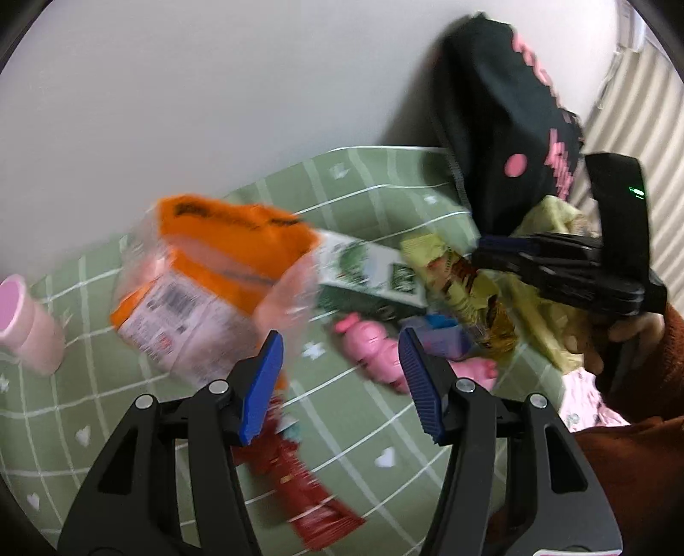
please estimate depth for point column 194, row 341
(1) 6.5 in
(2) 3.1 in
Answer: (1) 6.5 in
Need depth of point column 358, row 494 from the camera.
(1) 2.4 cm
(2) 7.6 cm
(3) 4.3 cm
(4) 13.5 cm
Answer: (4) 13.5 cm
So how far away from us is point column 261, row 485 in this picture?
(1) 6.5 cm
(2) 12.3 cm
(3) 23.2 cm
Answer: (2) 12.3 cm
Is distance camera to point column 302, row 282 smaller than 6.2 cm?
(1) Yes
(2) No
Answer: (2) No
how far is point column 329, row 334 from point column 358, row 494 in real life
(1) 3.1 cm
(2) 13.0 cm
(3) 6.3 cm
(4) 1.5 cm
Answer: (2) 13.0 cm
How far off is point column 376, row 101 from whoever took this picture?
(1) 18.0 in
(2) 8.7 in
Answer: (2) 8.7 in
